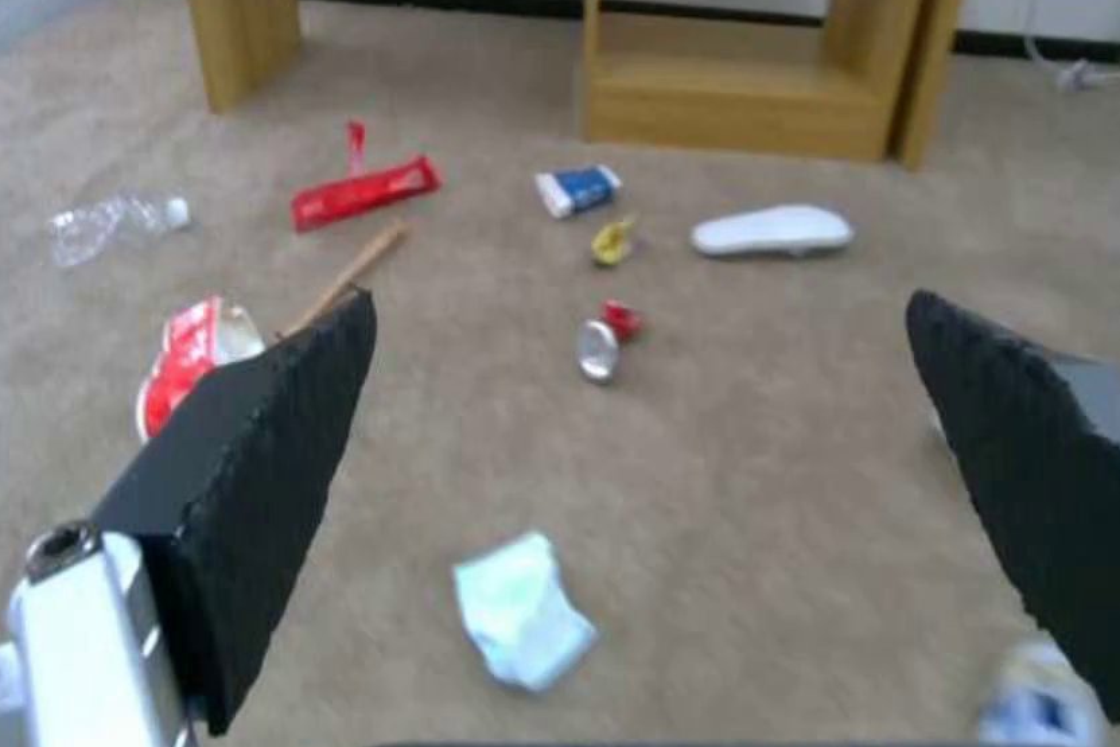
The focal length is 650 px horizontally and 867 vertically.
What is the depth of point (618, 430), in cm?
71.1
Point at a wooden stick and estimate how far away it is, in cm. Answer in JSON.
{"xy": [396, 233], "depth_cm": 93.6}
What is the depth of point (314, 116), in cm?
122.2
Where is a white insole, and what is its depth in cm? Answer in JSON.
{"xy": [794, 229], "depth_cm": 96.3}
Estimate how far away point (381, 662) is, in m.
0.521
